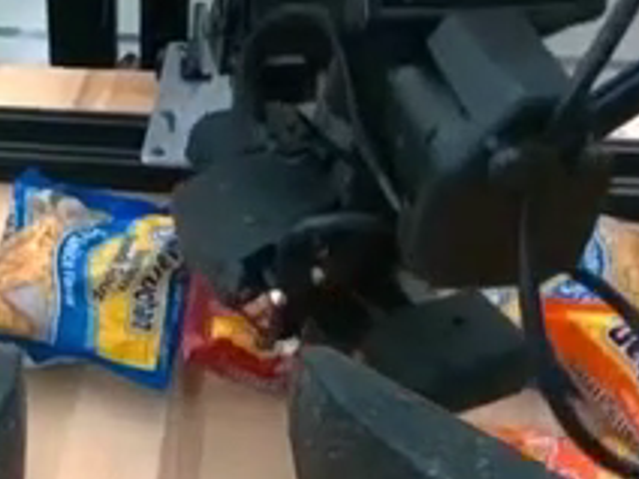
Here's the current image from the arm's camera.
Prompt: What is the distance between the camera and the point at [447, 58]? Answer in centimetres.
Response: about 32.3 cm

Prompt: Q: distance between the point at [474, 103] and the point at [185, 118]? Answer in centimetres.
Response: about 38.9 cm

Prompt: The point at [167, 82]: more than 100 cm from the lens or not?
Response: nope

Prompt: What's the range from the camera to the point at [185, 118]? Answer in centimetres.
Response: about 67.0 cm

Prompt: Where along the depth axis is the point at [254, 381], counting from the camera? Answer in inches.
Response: about 19.5 in

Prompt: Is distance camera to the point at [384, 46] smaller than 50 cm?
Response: yep

